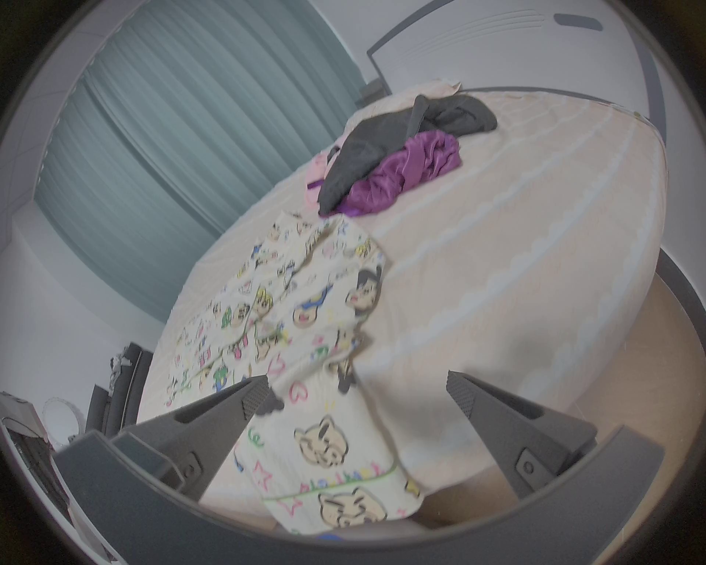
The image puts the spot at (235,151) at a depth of 44.7 inches.
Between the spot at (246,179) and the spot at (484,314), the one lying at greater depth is the spot at (246,179).
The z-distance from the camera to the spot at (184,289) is 38.1 inches.
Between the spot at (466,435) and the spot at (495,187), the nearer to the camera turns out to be the spot at (466,435).
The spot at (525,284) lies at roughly 4.6 inches from the camera.
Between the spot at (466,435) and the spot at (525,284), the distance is 4.6 inches.
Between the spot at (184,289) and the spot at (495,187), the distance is 58.4 inches.
